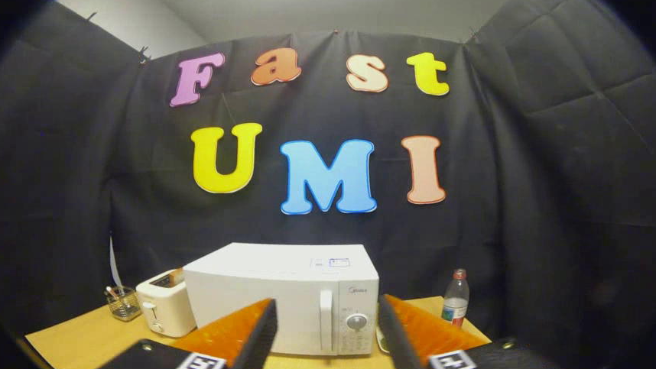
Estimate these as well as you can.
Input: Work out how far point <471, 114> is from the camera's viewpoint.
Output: 87.1 centimeters
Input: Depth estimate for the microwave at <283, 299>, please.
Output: 39.6 centimeters
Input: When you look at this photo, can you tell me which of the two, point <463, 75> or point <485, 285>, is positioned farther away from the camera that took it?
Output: Point <463, 75>
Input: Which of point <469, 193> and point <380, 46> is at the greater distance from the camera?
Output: Point <380, 46>
